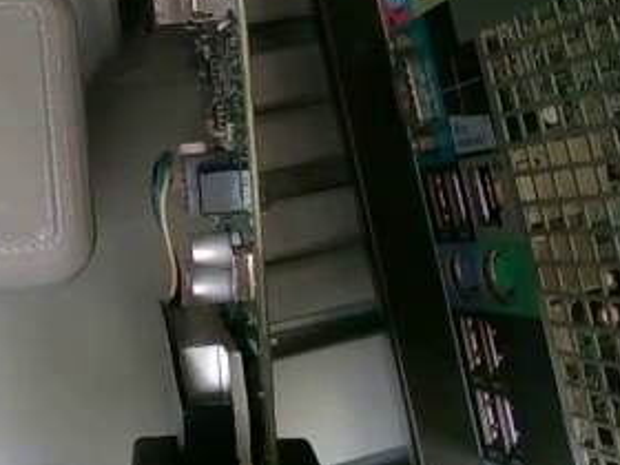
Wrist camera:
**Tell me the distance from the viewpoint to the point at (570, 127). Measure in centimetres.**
17.0 cm

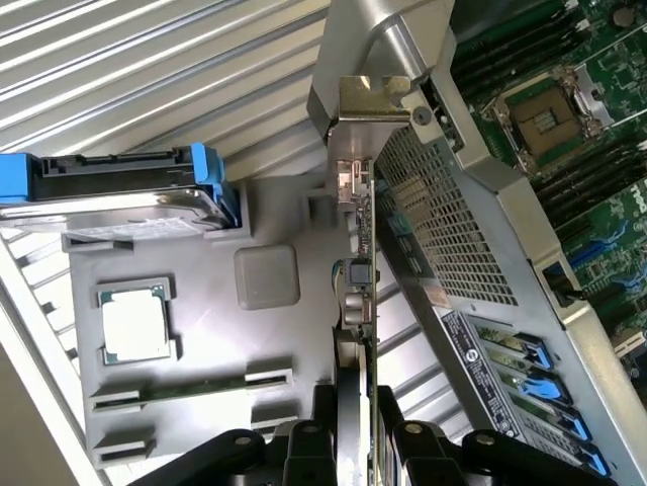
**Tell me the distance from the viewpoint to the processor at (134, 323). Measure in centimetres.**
29.3 cm

